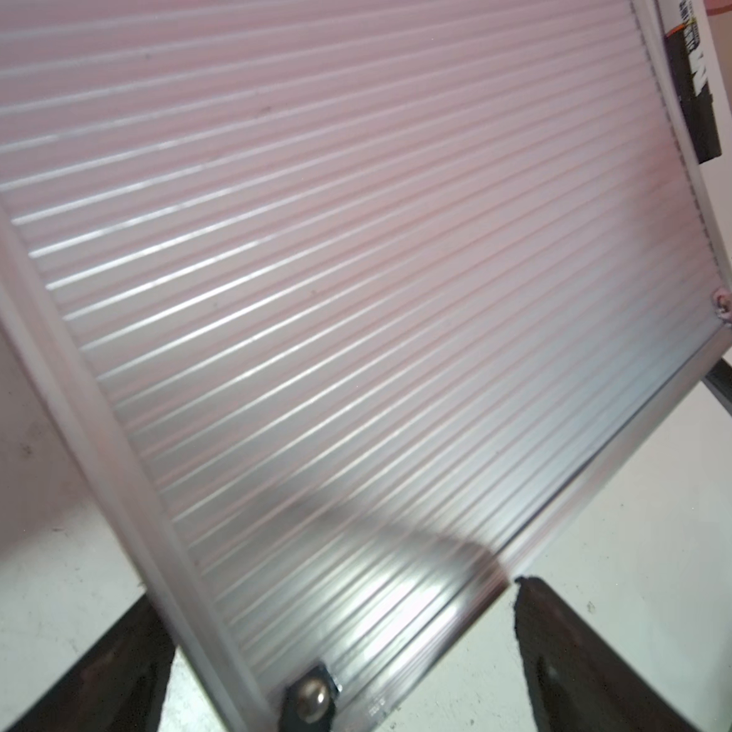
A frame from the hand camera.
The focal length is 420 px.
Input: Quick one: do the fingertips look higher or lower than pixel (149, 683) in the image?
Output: Higher.
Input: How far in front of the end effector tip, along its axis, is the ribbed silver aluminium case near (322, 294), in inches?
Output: About 0.9 in.
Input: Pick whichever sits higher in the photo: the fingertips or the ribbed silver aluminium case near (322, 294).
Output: The ribbed silver aluminium case near (322, 294).
